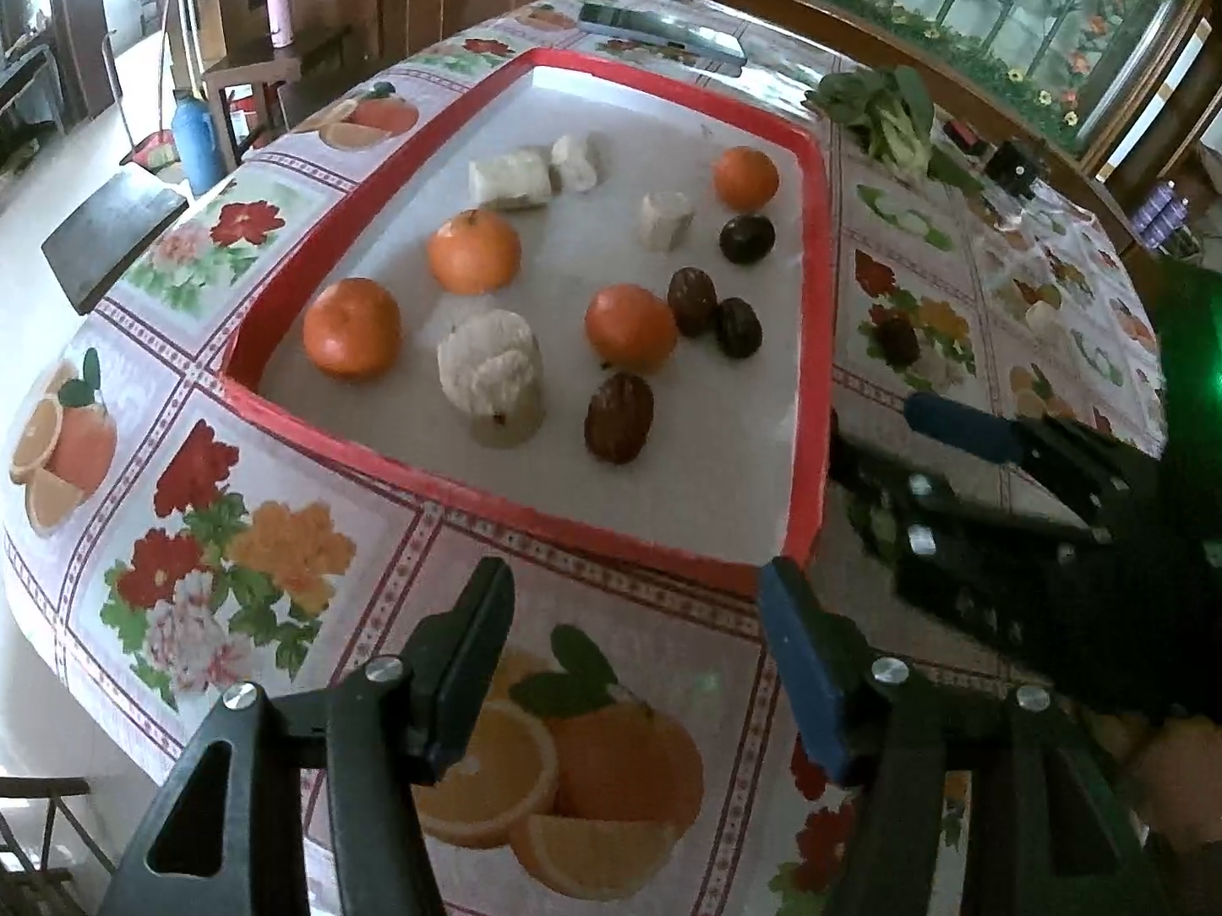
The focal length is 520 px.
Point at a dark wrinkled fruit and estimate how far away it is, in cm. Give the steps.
Location: (621, 404)
Endpoints: (606, 461), (632, 373)
Size in the image = √((632 − 606)² + (461 − 373)²) = 92 px
Actual size ≈ 3.0 cm
Distance from the camera = focal length × actual size ÷ size in the image = 520 × 3.0 ÷ 92 = 17.0 cm
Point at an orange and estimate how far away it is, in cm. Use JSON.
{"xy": [353, 328], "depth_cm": 14.5}
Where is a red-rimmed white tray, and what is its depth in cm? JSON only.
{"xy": [724, 488], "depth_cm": 17.9}
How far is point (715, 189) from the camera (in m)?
0.267
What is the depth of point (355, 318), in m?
0.145
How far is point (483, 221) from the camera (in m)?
0.175
